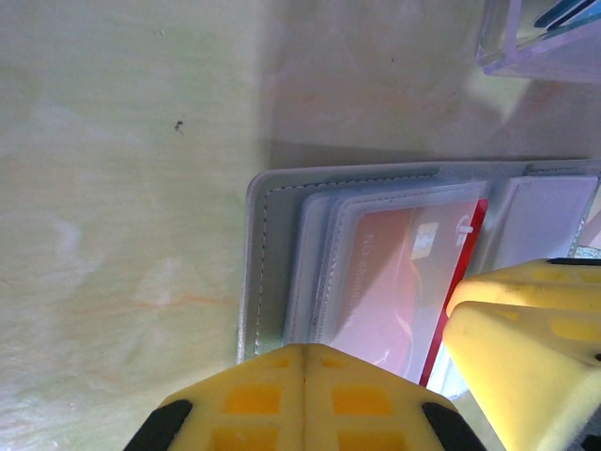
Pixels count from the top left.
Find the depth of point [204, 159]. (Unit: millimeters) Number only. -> 73
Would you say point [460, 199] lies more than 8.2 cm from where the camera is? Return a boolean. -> True
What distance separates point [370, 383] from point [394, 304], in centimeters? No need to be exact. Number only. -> 4
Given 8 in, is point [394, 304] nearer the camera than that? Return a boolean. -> True
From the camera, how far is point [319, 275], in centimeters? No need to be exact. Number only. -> 9
